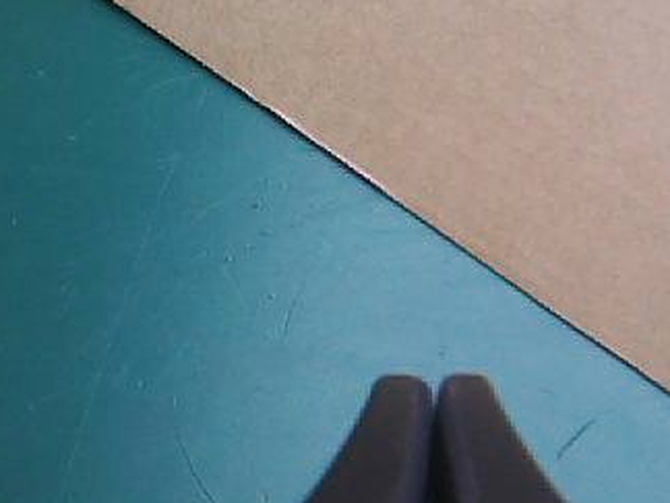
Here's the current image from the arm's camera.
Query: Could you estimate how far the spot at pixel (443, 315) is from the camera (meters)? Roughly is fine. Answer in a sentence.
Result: I'd estimate 0.24m.
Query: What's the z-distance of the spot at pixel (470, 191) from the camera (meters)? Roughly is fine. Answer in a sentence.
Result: I'd estimate 0.25m.
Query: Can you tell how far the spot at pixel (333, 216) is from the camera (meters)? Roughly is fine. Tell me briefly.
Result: Roughly 0.25m.
